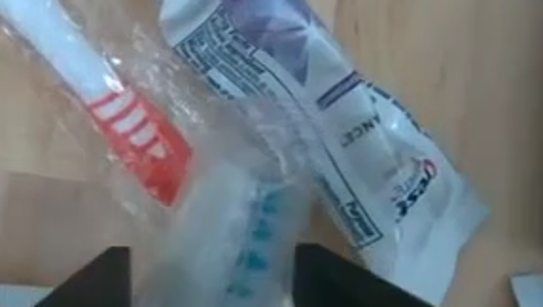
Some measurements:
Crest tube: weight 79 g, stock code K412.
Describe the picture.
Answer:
A close-up shows a red and white item in clear plastic, a white and purple Crest tube and a translucent object with teal markings on light wood, with dark gripper fingers at the bottom edge.
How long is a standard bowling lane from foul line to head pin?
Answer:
It is 60 feet, or about 18.3 metres, long.
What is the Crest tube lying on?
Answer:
The Crest tube is lying on a light wooden surface.
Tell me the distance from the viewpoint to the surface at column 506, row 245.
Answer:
15 centimetres
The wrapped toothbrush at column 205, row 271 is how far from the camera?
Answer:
12 centimetres
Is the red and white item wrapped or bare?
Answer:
Wrapped in clear plastic
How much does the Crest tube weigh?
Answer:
79 g
